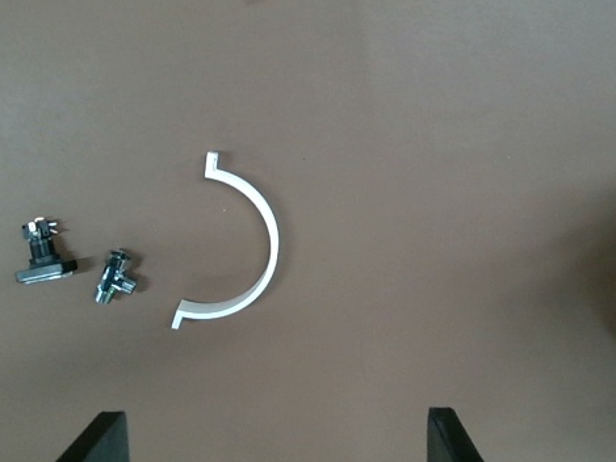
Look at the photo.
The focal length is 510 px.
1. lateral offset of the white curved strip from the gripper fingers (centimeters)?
12.3 centimetres to the left.
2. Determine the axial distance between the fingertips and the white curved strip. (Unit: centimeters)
About 38.7 centimetres.
